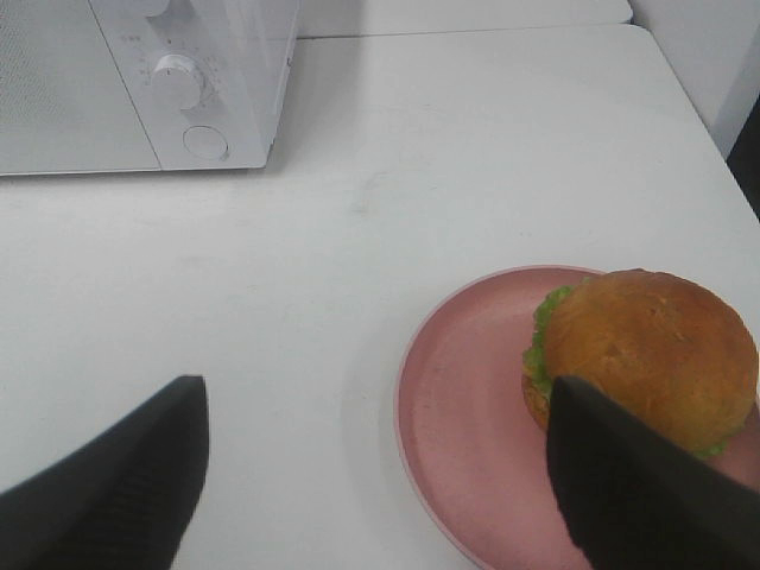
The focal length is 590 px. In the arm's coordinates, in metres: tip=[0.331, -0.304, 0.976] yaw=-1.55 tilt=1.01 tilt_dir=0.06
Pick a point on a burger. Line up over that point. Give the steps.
Burger: pixel (650, 352)
Where the gripper would land: below the picture
Error right in the picture ~ 0.125 m
Error up in the picture ~ 0.090 m
Picture right, in the arm's axes = (cos(yaw), sin(yaw)) = (cos(-1.55), sin(-1.55)) = (0.021, -1.000)
Picture up, in the arm's axes = (-sin(yaw), cos(yaw)) = (1.000, 0.021)
Move = error right * picture right + error up * picture up = 0.125 * (0.021, -1.000) + 0.090 * (1.000, 0.021) = (0.093, -0.123) m
Target = tip + move = (0.331, -0.304) + (0.093, -0.123) = (0.424, -0.427) m
Distance to move = sqrt(0.093**2 + (-0.123)**2) = 0.154 m
Lined up already (within 0.02 m)? 0.154 >= 0.02, so no
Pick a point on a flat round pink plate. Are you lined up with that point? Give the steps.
Flat round pink plate: pixel (463, 404)
Where the gripper would land: below the picture
Error right in the picture ~ 0.045 m
Error up in the picture ~ 0.109 m
Picture right, in the arm's axes = (cos(yaw), sin(yaw)) = (cos(-1.55), sin(-1.55)) = (0.021, -1.000)
Picture up, in the arm's axes = (-sin(yaw), cos(yaw)) = (1.000, 0.021)
Move = error right * picture right + error up * picture up = 0.045 * (0.021, -1.000) + 0.109 * (1.000, 0.021) = (0.110, -0.043) m
Target = tip + move = (0.331, -0.304) + (0.110, -0.043) = (0.441, -0.347) m
Distance to move = sqrt(0.110**2 + (-0.043)**2) = 0.118 m
Lined up (within 0.02 m)? 0.118 >= 0.02, so no
